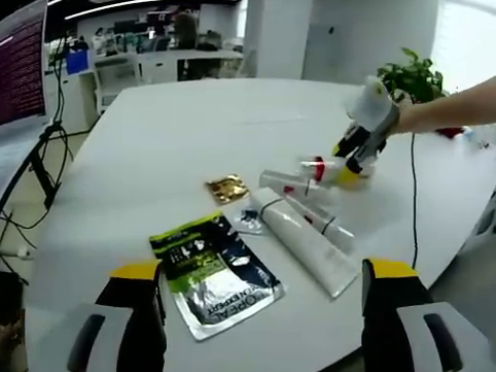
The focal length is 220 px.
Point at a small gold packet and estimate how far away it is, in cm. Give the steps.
Location: (226, 189)
Endpoints: (213, 194), (243, 183)
Size in the image = sqrt((243 - 213)**2 + (194 - 183)**2) = 32 px
Real size ~ 5.8 cm
Distance from the camera = focal length * real size / size in the image = 220 * 5.8 / 32 = 39.9 cm
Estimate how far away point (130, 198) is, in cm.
32.2
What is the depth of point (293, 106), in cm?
80.5
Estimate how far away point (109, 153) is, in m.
0.428
